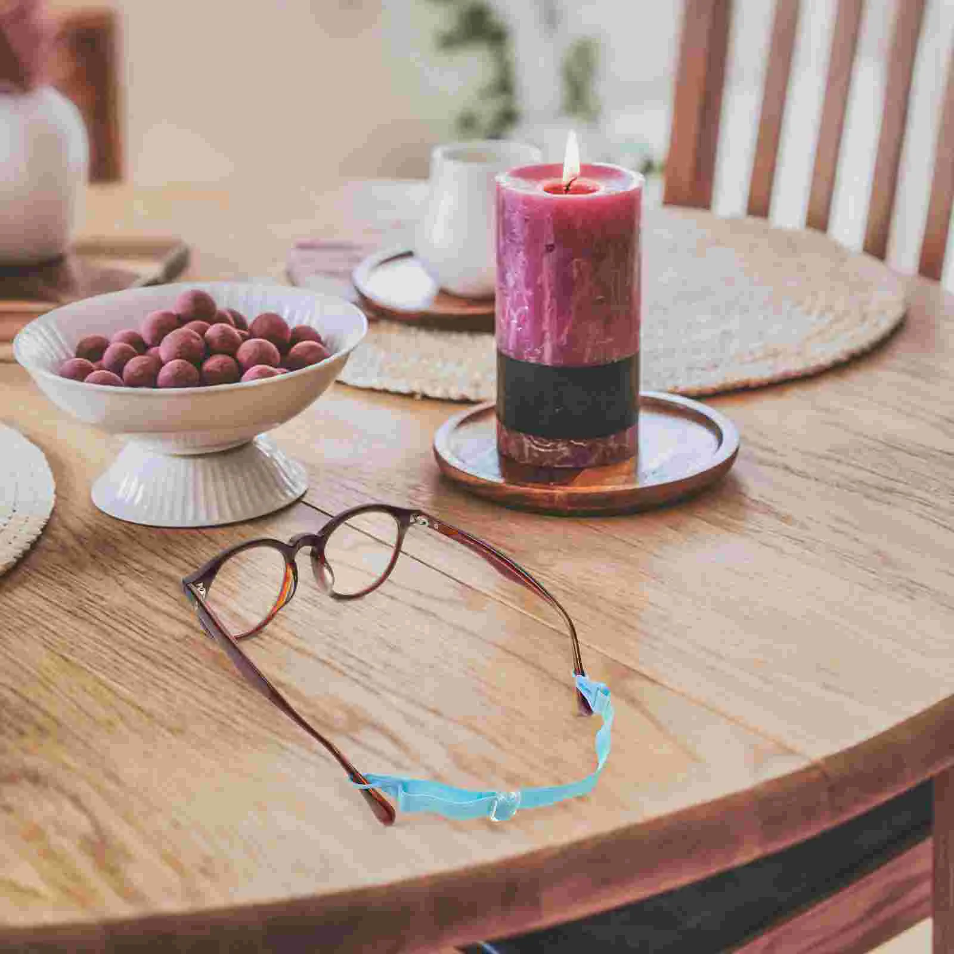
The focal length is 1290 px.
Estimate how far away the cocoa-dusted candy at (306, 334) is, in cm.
82.4
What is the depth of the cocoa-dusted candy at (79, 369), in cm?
77.6
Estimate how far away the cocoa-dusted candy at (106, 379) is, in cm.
75.3
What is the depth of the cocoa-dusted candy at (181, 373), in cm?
75.0
